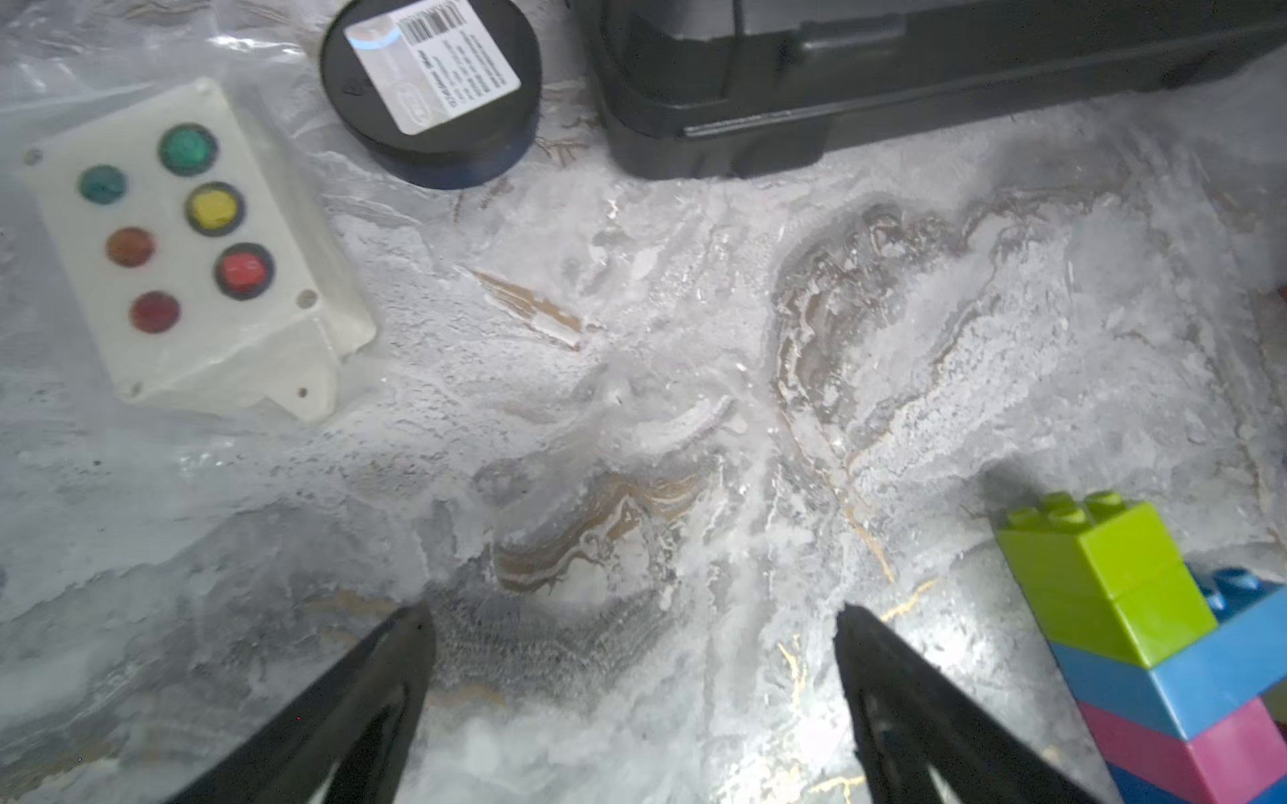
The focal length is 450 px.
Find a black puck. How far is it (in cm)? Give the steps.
Pixel: (431, 68)
Edge pixels: (327, 94), (539, 94)
Size in the image = 539 - 327 = 212 px
True size ≈ 7.8 cm
Distance from the camera = focal length * true size / size in the image = 450 * 7.8 / 212 = 16.6 cm
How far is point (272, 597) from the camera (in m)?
0.15
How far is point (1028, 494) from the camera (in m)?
0.18
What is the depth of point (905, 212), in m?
0.20
